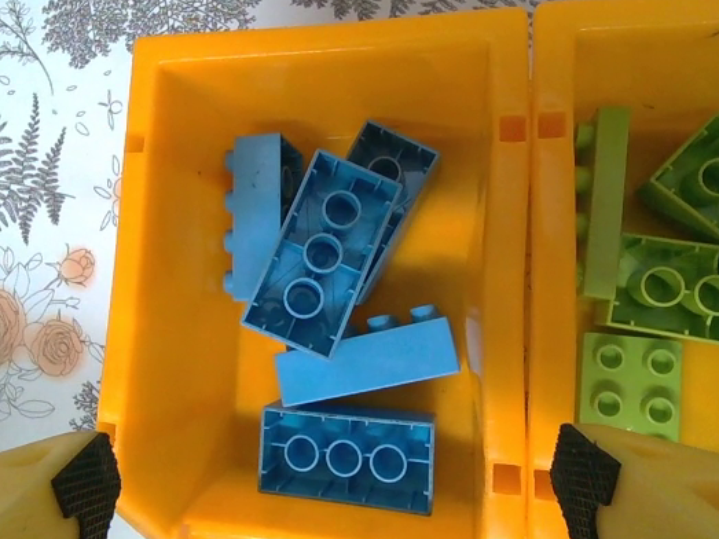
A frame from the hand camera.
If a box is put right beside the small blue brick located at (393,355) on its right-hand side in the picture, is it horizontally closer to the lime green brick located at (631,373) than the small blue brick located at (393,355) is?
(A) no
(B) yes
B
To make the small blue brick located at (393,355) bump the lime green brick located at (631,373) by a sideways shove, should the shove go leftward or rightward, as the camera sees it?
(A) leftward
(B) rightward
B
